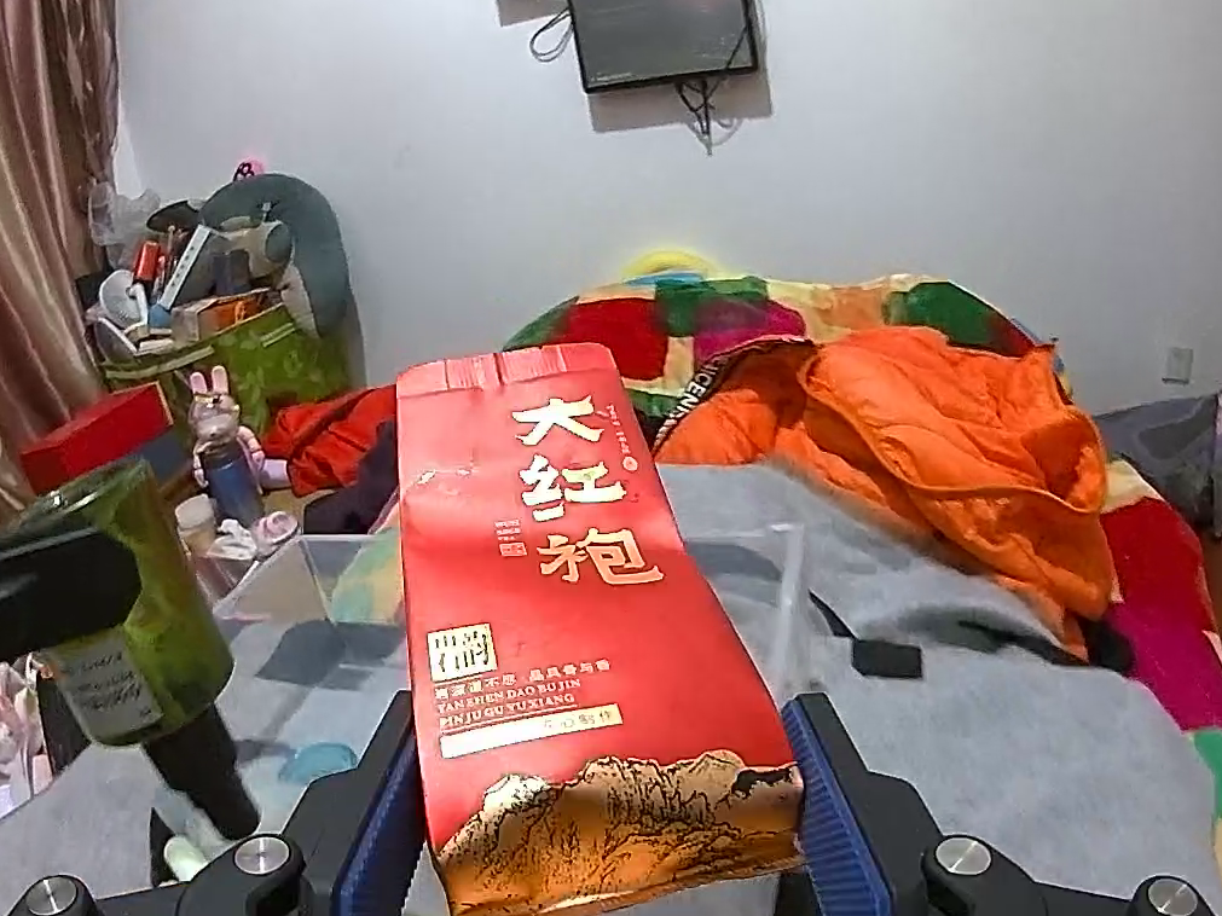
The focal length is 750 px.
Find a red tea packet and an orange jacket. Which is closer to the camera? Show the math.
Red tea packet: at (560, 596), depth ≈ 12.6 cm
Orange jacket: at (959, 439), depth ≈ 50.2 cm
Depths: 12.6 < 50.2
Closer: red tea packet
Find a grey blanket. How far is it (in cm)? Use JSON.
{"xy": [983, 753], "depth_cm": 25.1}
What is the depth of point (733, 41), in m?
1.34
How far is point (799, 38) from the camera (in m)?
1.35
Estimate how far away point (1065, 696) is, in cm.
27.3
